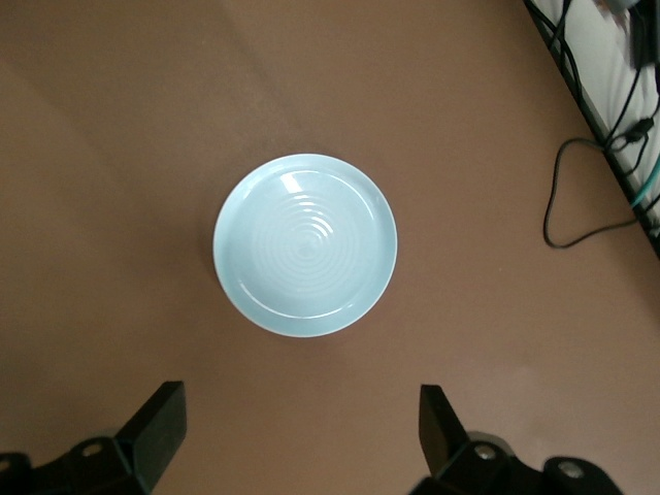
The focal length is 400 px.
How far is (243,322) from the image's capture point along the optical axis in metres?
0.412

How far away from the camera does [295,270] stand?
0.412 meters

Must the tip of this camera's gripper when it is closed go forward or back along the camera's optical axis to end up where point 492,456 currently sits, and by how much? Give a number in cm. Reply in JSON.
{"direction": "back", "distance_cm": 6.2}

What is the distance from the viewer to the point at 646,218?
0.492 meters

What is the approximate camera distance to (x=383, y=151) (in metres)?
0.415

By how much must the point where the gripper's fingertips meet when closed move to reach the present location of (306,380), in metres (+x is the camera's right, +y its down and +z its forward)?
(-0.017, 0.084, 0.273)

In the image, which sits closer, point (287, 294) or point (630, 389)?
point (287, 294)

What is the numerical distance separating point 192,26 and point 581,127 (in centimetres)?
43.1

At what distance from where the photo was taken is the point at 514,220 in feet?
1.504

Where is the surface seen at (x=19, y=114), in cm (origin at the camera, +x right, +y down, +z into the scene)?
(-27.1, -11.6, 34.2)

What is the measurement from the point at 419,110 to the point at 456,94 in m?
0.045

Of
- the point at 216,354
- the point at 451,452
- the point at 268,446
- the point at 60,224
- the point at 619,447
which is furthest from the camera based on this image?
the point at 619,447

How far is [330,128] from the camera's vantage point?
0.400 meters

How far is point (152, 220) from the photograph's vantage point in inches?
14.88

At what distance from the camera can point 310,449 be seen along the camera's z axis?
1.478 ft

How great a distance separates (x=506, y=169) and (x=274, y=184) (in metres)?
0.260

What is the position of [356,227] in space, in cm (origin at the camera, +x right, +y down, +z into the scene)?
(2.5, -2.3, 41.6)

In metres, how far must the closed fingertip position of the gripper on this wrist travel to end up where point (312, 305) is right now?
0.257

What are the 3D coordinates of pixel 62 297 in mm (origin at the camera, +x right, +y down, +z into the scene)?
(-254, 46, 372)

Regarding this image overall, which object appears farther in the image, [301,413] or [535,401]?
[535,401]

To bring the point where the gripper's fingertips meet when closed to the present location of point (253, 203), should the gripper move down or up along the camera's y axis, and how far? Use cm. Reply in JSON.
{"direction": "up", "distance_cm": 10.4}

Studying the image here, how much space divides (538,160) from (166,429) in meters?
0.462

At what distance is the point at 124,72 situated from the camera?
35.4 cm

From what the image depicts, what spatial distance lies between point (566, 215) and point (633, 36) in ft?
0.671

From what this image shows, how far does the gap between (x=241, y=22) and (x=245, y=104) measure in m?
0.074

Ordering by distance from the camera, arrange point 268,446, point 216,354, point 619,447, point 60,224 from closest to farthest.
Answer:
point 60,224, point 216,354, point 268,446, point 619,447

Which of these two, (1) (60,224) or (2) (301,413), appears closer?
(1) (60,224)
